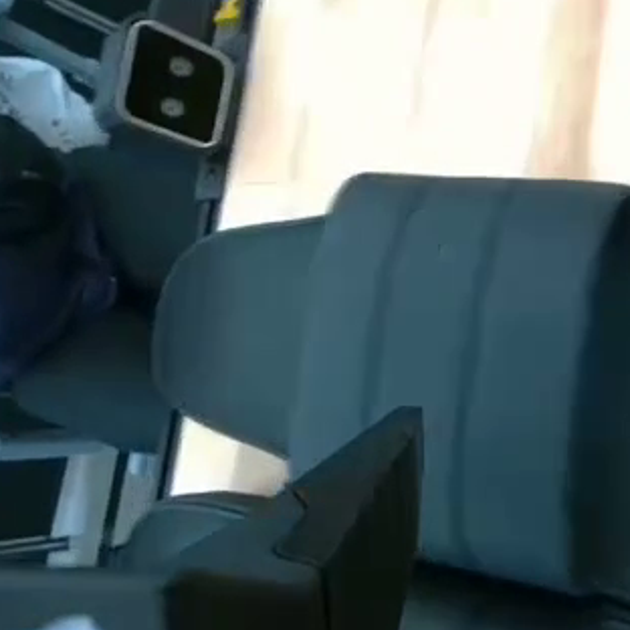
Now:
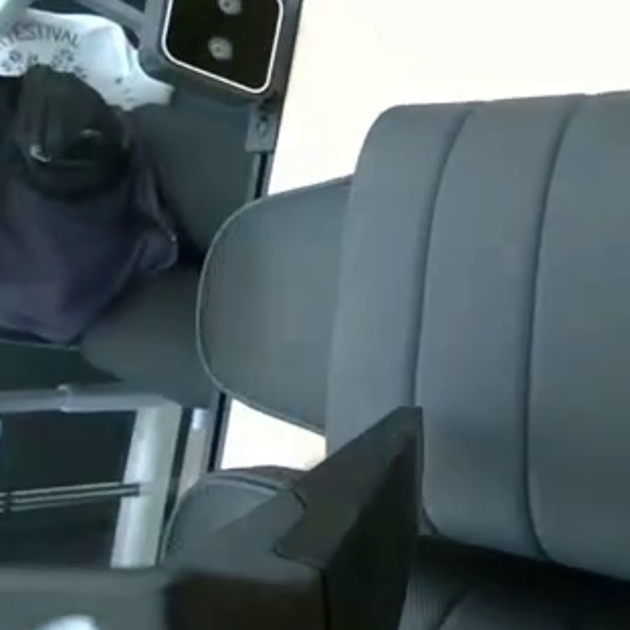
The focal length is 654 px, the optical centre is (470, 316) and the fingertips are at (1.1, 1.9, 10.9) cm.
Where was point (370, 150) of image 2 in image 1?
[340, 208]
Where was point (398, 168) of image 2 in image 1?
[366, 223]
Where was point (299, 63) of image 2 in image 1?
[248, 123]
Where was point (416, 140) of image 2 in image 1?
[383, 202]
